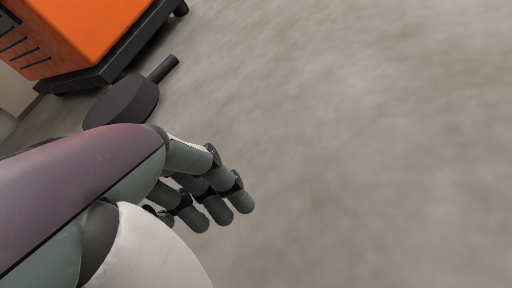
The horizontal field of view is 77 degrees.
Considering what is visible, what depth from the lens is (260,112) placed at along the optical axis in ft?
3.718

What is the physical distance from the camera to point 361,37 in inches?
43.32

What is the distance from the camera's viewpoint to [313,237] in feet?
2.406

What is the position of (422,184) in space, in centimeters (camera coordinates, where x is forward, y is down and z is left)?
(68.0, 8.5, -35.0)

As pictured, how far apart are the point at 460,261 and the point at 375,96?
0.479 metres

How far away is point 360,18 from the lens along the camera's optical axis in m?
1.173

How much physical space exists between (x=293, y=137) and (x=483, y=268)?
0.555 metres

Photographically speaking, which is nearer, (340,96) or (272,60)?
(340,96)

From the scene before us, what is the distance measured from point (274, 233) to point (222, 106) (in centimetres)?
64.4

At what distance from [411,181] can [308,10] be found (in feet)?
3.236

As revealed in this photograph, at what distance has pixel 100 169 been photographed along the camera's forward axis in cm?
8.5

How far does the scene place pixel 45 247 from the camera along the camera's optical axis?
61mm

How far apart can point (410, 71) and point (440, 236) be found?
47.9 centimetres

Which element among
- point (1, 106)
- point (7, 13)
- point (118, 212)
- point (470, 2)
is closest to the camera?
point (118, 212)

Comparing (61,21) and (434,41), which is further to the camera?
(61,21)

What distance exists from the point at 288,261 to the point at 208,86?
0.945 m

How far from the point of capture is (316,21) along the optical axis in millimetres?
1322

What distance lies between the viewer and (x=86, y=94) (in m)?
2.391

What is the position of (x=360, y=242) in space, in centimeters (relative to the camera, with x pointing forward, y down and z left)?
(67.1, 20.5, -21.7)

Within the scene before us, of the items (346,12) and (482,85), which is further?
(346,12)

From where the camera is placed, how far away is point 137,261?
0.075 m

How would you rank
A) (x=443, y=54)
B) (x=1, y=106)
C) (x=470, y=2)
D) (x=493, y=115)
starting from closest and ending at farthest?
1. (x=493, y=115)
2. (x=443, y=54)
3. (x=470, y=2)
4. (x=1, y=106)

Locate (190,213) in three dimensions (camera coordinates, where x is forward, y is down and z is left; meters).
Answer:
(0.215, 0.046, 0.043)
